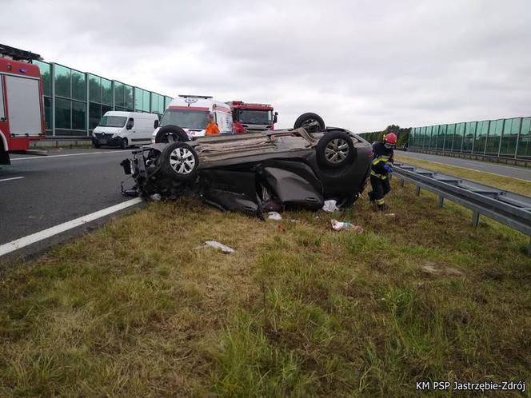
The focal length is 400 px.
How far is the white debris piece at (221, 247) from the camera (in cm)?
408.2
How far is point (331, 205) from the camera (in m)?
6.41
